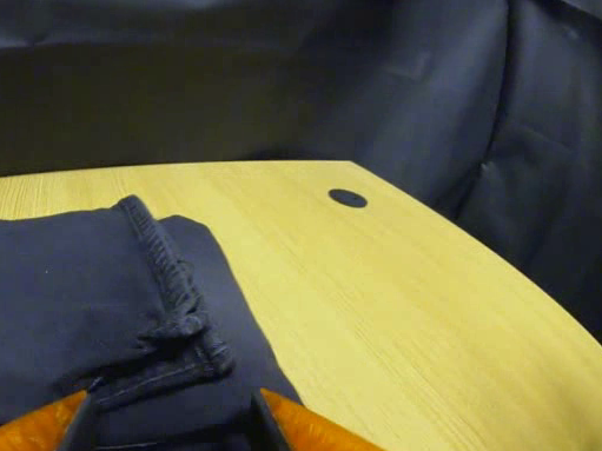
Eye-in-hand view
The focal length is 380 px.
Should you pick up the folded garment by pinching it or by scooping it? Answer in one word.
Pinching
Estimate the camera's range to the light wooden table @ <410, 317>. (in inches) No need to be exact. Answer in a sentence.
Its depth is about 11 inches.
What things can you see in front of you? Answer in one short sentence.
I can see a dark folded garment on a table, a round black disc on the tabletop, dark sheeting behind, and my orange-tipped gripper fingers.
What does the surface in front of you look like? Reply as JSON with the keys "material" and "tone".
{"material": "wood or wood-effect", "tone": "light"}
